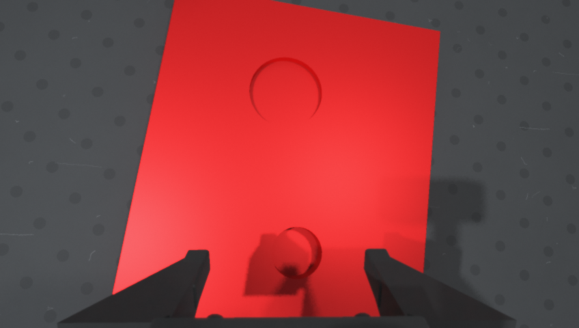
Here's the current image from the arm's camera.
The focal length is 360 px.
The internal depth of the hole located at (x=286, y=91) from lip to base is 0.5 centimetres.
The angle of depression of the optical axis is 79 deg.
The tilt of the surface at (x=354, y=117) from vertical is 90 deg.
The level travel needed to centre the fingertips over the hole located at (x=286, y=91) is 9.3 centimetres.
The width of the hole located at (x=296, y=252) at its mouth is 2.9 centimetres.
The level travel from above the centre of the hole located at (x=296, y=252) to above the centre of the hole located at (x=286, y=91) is 9.6 centimetres.
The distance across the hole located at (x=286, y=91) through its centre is 4.5 centimetres.
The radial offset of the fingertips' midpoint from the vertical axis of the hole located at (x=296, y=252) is 1.2 centimetres.
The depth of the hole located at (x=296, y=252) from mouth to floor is 1.5 centimetres.
